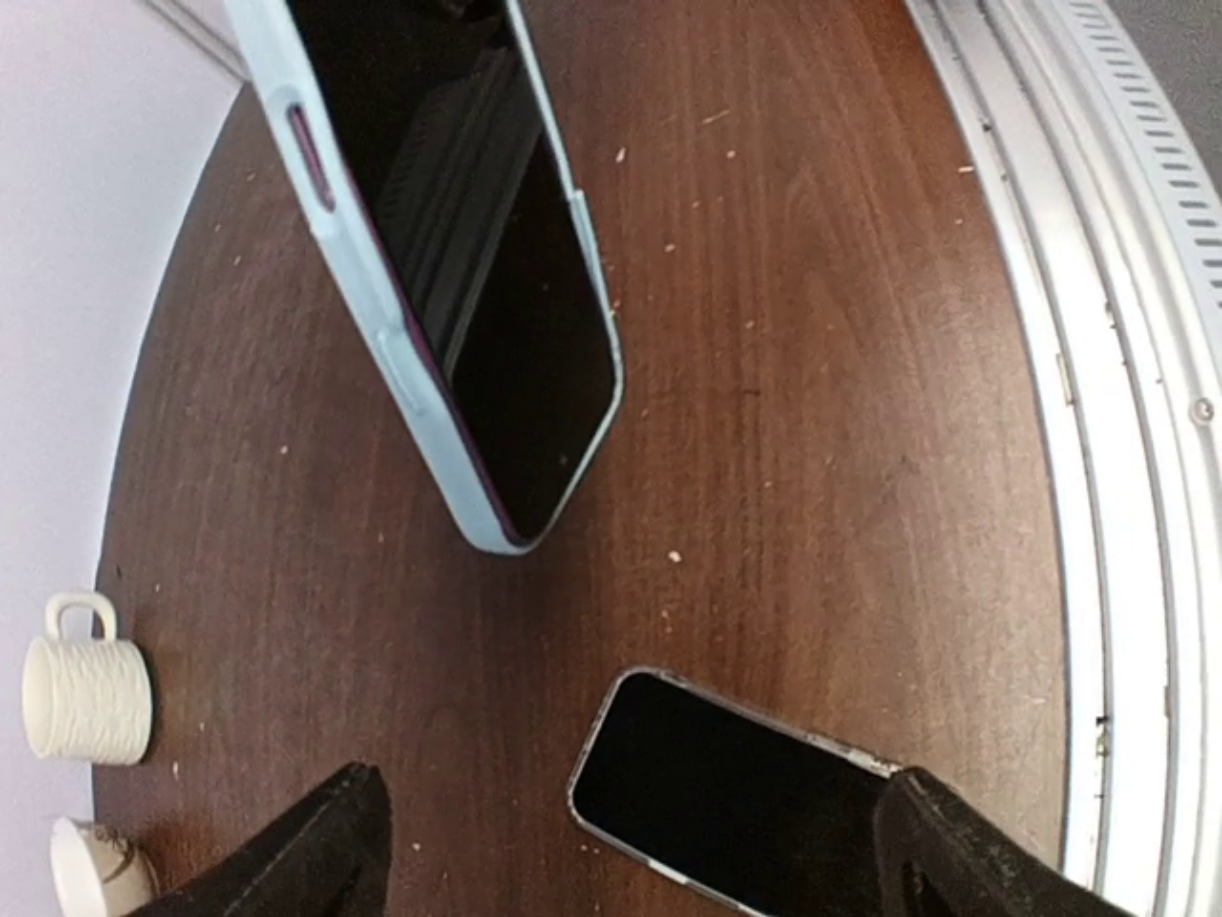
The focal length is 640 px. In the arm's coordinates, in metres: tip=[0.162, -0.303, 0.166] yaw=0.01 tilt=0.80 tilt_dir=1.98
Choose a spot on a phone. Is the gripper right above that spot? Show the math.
Phone: pixel (405, 106)
Spot straight below the gripper: (782, 728)
Offset right in the image ≈ -0.025 m
Offset up in the image ≈ 0.113 m
Image right, in the arm's axes = (cos(yaw), sin(yaw)) = (cos(0.01), sin(0.01)) = (1.000, 0.010)
Image up, in the arm's axes = (-sin(yaw), cos(yaw)) = (-0.010, 1.000)
Move = offset right × image right + offset up × image up = -0.025 × (1.000, 0.010) + 0.113 × (-0.010, 1.000) = (-0.026, 0.113) m
Goal = tip + move = (0.162, -0.303) + (-0.026, 0.113) = (0.136, -0.190) m
Length of the move = √((-0.026)² + 0.113²) = 0.116 m
Lined up (within 0.02 m)? 0.116 ≥ 0.02, so no
